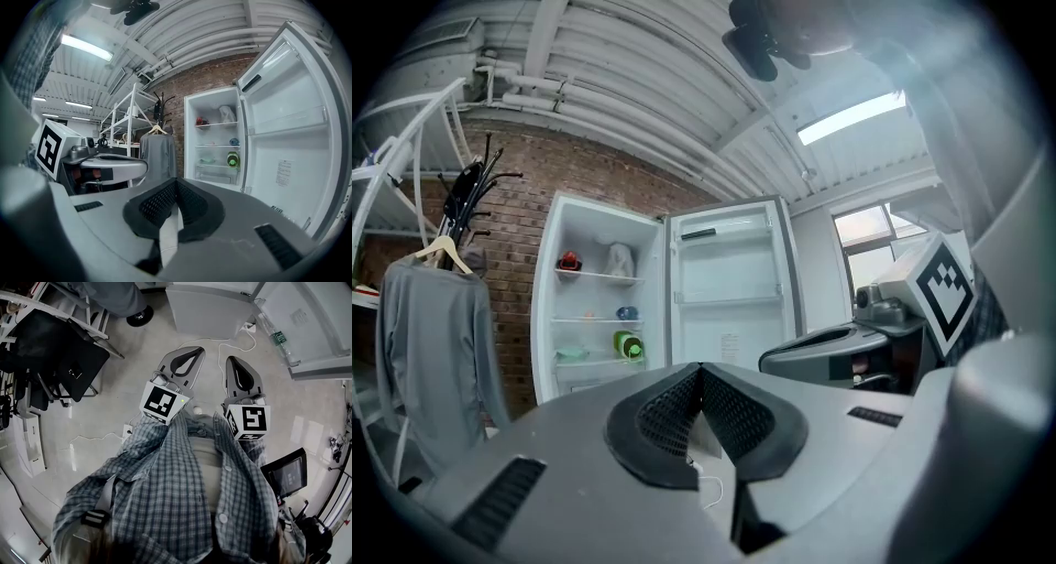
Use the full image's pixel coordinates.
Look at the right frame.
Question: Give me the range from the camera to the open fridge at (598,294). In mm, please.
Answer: 863 mm

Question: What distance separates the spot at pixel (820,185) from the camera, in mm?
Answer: 2293 mm

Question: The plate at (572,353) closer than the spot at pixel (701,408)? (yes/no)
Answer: no

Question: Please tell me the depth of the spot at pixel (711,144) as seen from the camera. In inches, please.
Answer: 64.8 in

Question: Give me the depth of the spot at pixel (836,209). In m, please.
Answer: 2.422 m

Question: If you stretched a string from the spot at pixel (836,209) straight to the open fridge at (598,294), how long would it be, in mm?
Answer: 3703 mm

